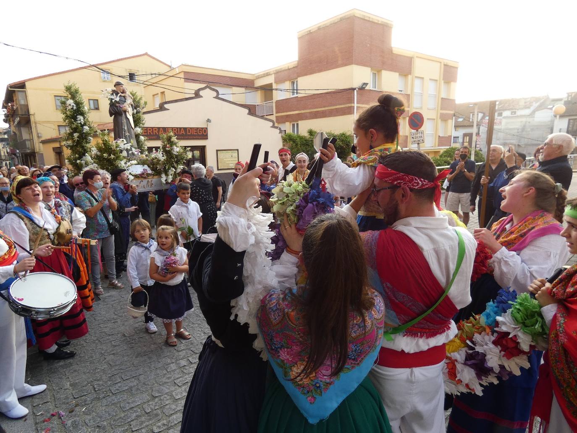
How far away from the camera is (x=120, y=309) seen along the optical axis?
485 centimetres

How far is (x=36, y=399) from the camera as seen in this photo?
305cm

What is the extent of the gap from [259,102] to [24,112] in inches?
849

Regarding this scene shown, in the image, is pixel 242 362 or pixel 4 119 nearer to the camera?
pixel 242 362

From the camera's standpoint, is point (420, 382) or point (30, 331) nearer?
point (420, 382)

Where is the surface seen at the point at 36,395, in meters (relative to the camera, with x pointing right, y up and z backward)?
(-2.35, -1.67, -3.09)

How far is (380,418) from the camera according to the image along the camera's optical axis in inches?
59.4

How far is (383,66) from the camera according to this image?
2184 centimetres

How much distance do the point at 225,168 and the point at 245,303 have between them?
17471 millimetres

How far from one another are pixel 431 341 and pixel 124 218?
243 inches

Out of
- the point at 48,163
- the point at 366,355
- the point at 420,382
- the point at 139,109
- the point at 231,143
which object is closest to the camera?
the point at 366,355

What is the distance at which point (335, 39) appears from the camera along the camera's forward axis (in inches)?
835

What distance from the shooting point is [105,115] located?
29.4 meters

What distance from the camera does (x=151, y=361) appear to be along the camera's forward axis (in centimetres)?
360

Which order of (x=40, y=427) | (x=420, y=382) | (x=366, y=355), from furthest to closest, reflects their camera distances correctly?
(x=40, y=427)
(x=420, y=382)
(x=366, y=355)

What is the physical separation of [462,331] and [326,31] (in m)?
23.5

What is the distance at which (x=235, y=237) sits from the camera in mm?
1175

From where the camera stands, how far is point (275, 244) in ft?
4.93

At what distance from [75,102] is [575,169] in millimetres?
31911

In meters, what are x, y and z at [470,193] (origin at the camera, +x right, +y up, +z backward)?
(4.45, 0.56, -8.10)

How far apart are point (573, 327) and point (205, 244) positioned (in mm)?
1784

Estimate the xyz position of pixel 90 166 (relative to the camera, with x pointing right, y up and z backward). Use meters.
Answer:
(-5.02, 1.26, -8.38)

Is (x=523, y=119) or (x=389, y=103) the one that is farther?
(x=523, y=119)
